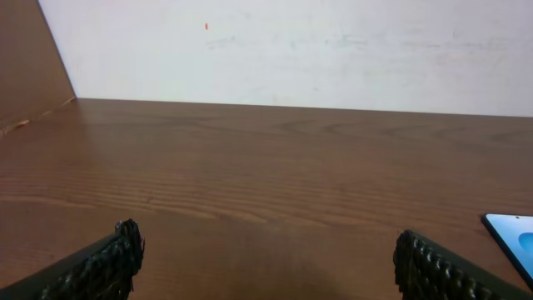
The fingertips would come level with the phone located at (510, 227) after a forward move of 16.5 cm.
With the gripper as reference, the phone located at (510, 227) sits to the right.
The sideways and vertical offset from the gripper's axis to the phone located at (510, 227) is 27.6 cm to the right and 14.2 cm down.
